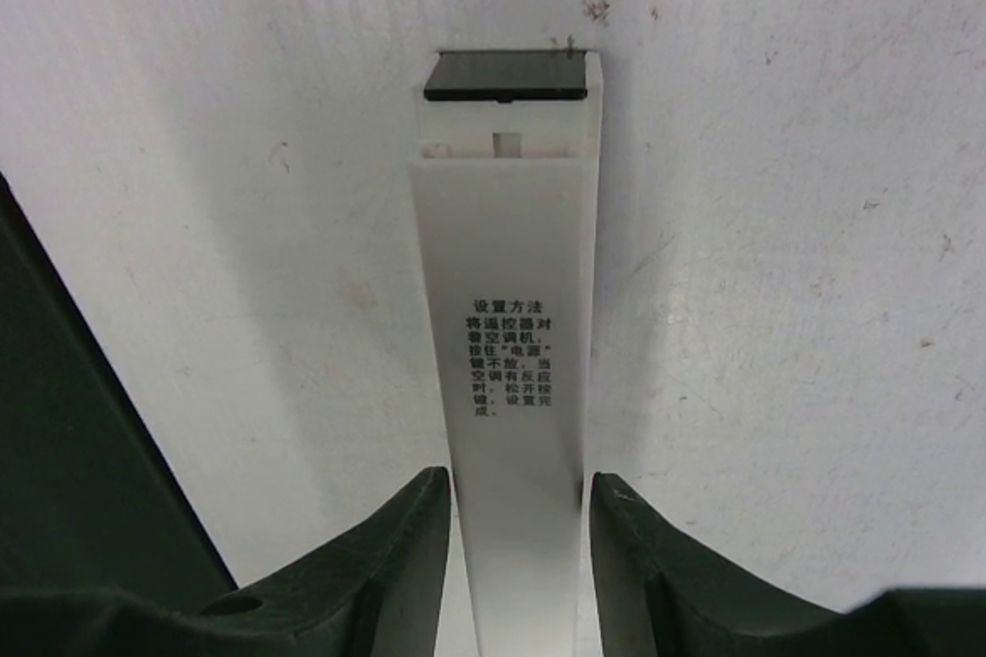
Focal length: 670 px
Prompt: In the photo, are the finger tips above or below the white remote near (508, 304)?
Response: below

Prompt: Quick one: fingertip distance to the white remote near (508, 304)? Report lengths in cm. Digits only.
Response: 5.2

